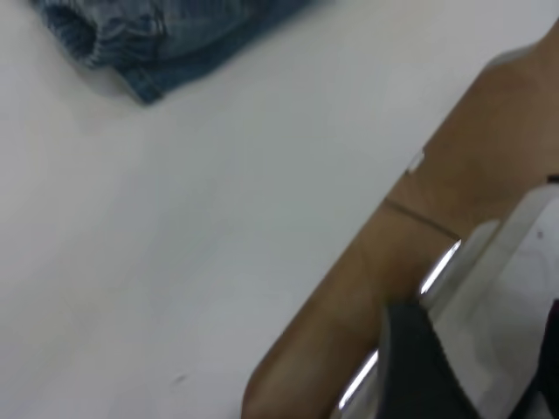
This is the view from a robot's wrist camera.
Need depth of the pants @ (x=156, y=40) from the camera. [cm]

Roughly 38.2 cm from the viewpoint.

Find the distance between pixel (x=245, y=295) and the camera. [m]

Maybe 0.385 m.

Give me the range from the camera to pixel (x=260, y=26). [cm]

Estimated at 43.9 cm.

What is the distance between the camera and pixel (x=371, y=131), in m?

0.428 m, roughly.

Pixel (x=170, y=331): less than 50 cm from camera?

Yes

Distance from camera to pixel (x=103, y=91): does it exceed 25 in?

No

